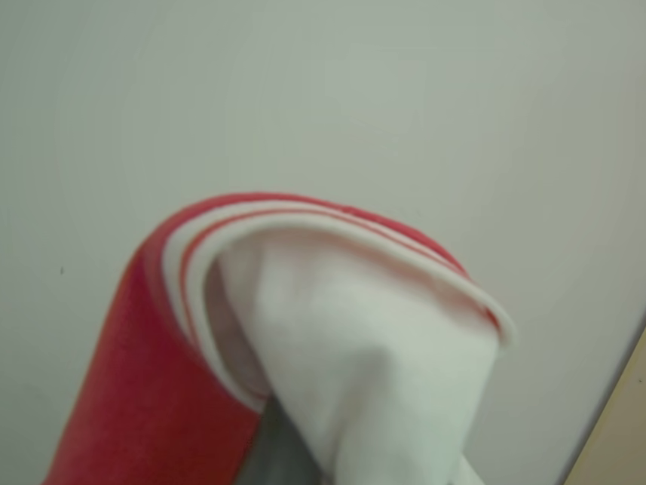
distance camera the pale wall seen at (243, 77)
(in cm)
Maybe 37.5 cm.

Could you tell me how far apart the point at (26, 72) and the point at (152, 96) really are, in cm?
It's about 10.8 cm.

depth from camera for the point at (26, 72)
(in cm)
34.7 cm.

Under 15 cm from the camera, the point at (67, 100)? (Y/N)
N.

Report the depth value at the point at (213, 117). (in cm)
Approximately 37.7 cm.

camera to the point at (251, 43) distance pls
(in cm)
I'd estimate 36.9 cm.

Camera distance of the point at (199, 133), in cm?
It's roughly 37.7 cm from the lens.

